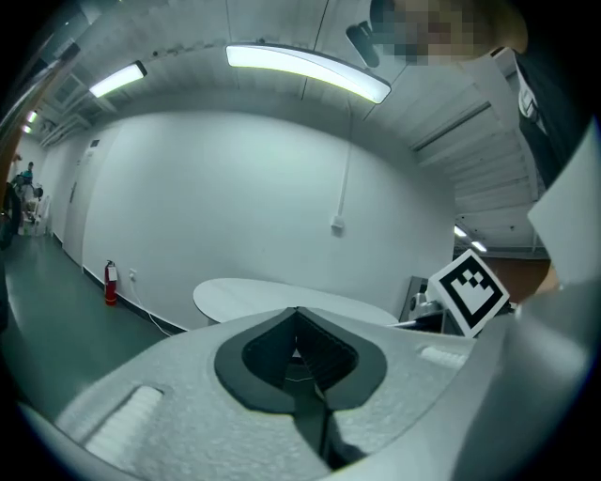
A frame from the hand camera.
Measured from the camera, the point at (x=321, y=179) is 1.12 m away.
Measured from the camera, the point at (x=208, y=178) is 0.99 m away.
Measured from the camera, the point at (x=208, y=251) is 0.97 m away.
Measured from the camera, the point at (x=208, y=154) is 0.99 m away.
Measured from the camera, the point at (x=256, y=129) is 1.05 m away.
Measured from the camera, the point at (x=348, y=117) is 1.20 m away.
